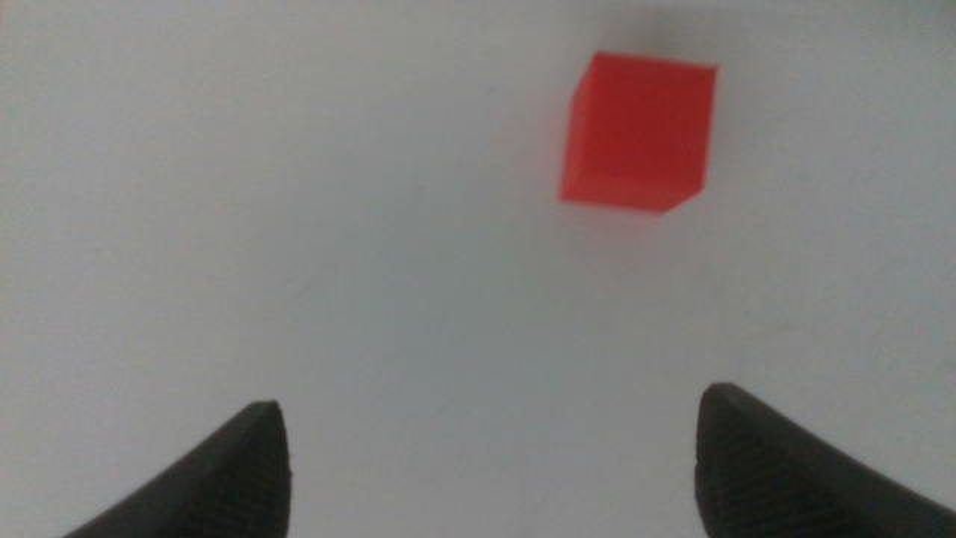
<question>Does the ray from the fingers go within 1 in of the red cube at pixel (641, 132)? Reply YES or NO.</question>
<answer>NO</answer>
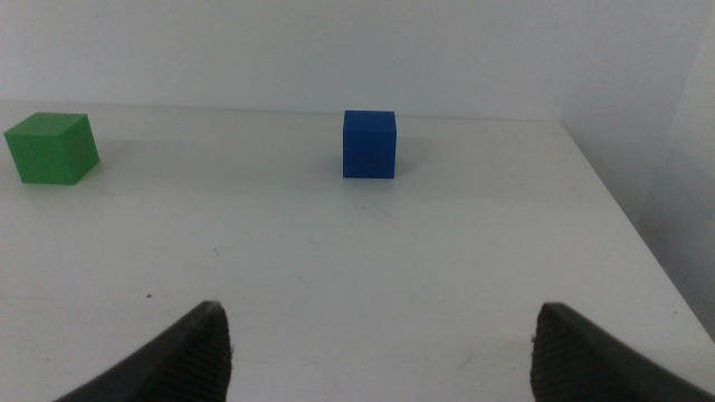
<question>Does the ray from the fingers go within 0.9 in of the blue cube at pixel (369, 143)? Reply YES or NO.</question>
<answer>NO</answer>
